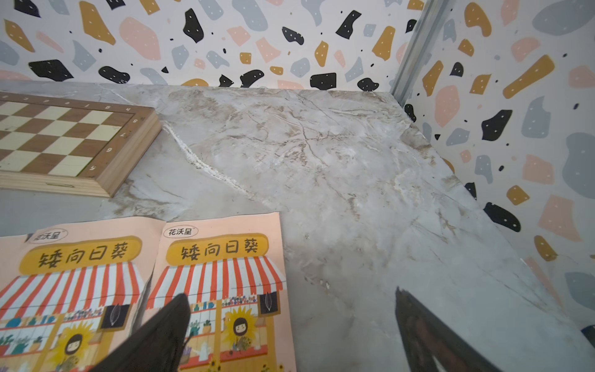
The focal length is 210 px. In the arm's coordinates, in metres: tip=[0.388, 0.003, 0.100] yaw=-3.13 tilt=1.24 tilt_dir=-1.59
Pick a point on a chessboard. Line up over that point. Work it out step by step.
Chessboard: pixel (73, 145)
Where the gripper would land: (283, 342)
Error right in the image ≈ -0.232 m
Error up in the image ≈ 0.151 m
Image right, in the arm's axes = (cos(yaw), sin(yaw)) = (cos(-3.13), sin(-3.13)) = (-1.000, -0.012)
Image up, in the arm's axes = (-sin(yaw), cos(yaw)) = (0.012, -1.000)
Move = error right × image right + error up × image up = -0.232 × (-1.000, -0.012) + 0.151 × (0.012, -1.000) = (0.234, -0.148) m
New position = tip + move = (0.388, 0.003) + (0.234, -0.148) = (0.622, -0.145) m
Length of the move = √(0.234² + (-0.148)²) = 0.277 m
Lined up before the move (within 0.02 m)? 0.277 ≥ 0.02, so no
